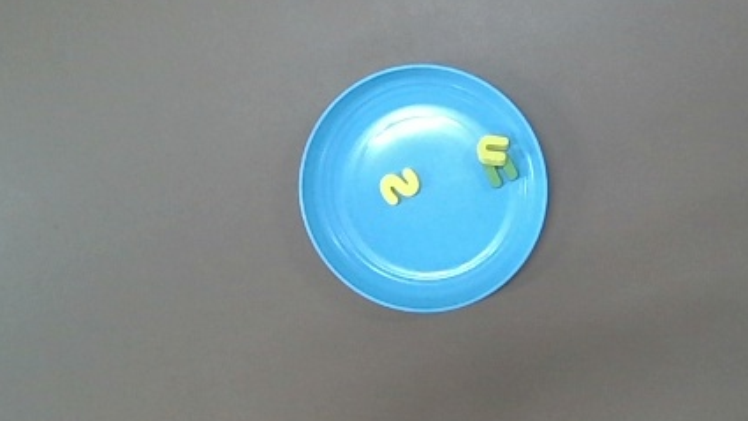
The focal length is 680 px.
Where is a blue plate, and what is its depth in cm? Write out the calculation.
Pixel: (437, 249)
Endpoints: (300, 188), (546, 188)
Span in the image = 546 − 300 = 246 px
True span ≈ 19.7 cm
Depth = focal length × true span / span in the image = 680 × 19.7 / 246 = 54.5 cm
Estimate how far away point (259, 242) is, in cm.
58.2
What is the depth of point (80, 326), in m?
0.603
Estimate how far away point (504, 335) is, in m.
0.577
